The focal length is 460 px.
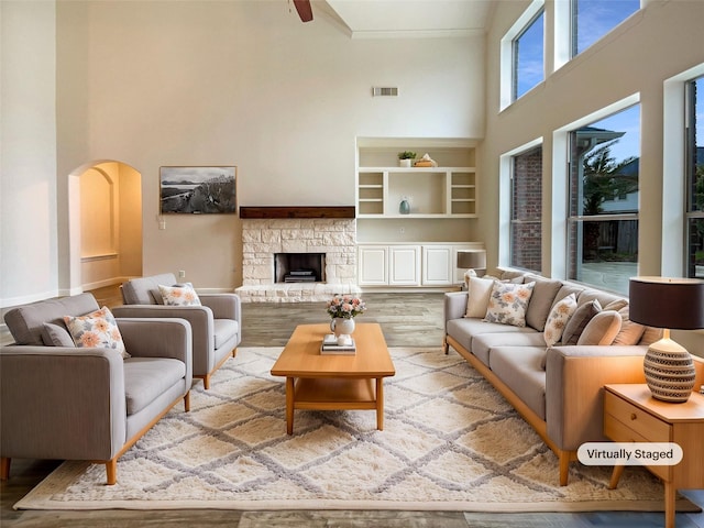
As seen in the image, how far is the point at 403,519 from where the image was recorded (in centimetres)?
200

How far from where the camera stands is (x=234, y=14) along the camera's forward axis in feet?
27.2

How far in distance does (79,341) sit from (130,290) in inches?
46.9

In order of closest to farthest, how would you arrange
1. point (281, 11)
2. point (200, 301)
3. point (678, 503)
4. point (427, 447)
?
point (678, 503) → point (427, 447) → point (200, 301) → point (281, 11)

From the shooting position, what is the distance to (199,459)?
2.50 m

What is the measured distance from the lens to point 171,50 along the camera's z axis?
834 centimetres

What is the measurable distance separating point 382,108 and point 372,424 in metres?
6.72

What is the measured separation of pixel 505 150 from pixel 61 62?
8003mm

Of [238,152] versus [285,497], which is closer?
[285,497]

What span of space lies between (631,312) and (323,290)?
6.12 metres

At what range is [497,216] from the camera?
25.4 feet

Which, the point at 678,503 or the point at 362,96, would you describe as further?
the point at 362,96

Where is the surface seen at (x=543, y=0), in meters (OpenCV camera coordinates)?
(2.52, -3.45, 6.02)

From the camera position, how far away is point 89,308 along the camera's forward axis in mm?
3012

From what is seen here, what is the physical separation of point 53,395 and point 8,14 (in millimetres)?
7847

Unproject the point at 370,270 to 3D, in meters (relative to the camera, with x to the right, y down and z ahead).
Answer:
(0.34, 0.11, 8.62)

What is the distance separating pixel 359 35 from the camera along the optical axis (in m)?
8.38

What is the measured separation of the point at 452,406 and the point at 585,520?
1285mm

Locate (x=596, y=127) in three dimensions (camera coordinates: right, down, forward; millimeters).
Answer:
(2648, -1482, 4969)

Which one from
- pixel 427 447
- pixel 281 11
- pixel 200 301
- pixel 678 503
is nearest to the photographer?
pixel 678 503

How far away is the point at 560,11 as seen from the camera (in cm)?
550

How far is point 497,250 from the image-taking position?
25.5 feet
